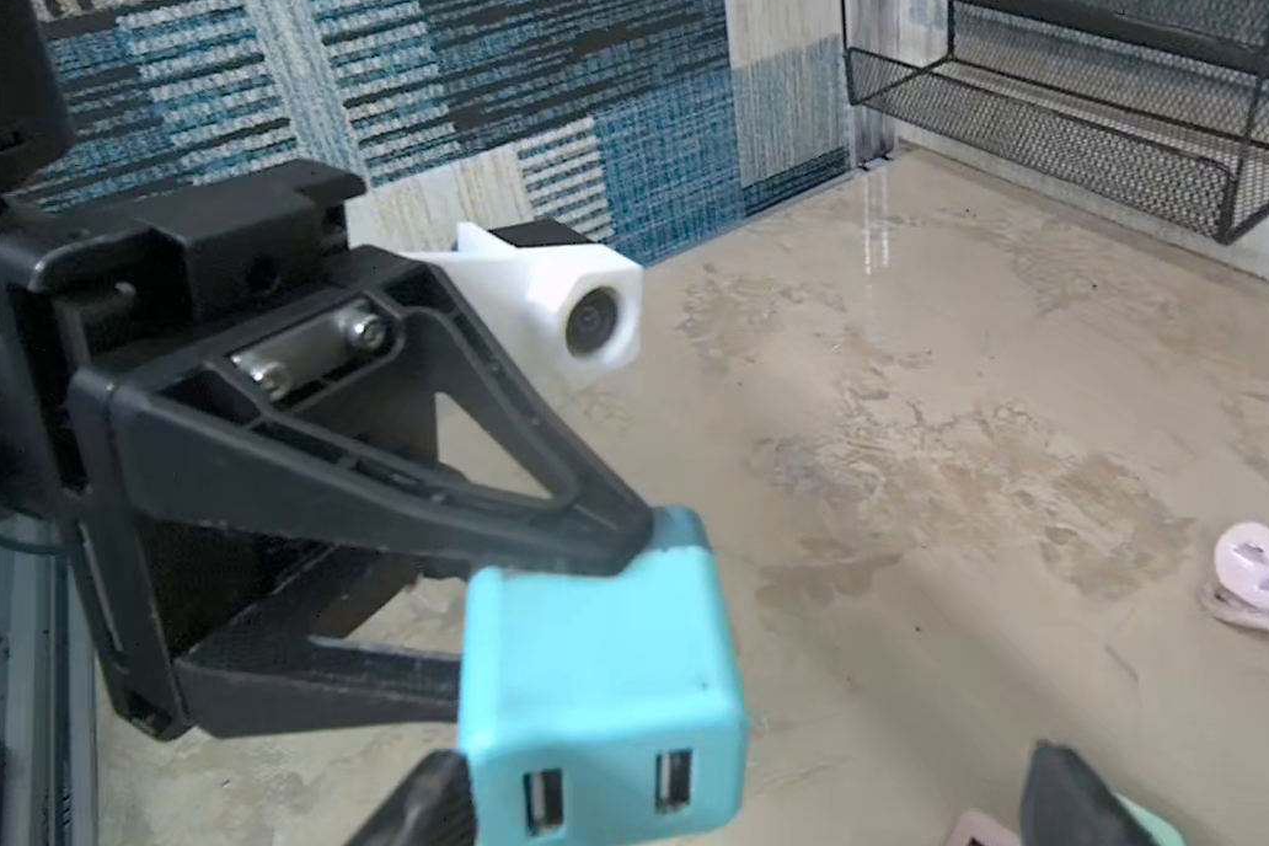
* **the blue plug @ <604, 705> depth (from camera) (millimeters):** 111
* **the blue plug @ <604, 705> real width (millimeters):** 37
